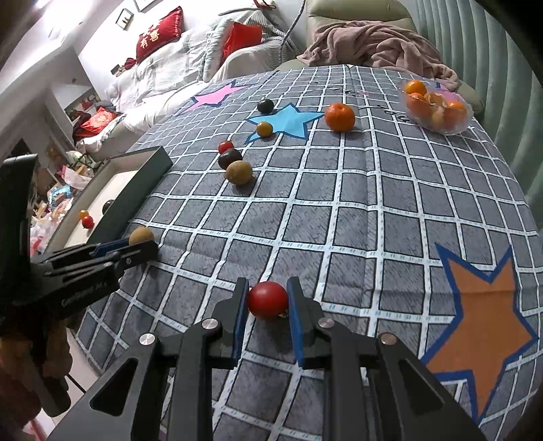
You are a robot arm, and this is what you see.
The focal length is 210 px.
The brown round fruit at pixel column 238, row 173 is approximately 1.0 in in width.
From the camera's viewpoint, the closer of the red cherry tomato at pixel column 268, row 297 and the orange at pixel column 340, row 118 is the red cherry tomato.
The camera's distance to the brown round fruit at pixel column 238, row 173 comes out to 7.8 in.
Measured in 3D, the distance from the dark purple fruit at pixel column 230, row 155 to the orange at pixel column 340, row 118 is 5.4 in.
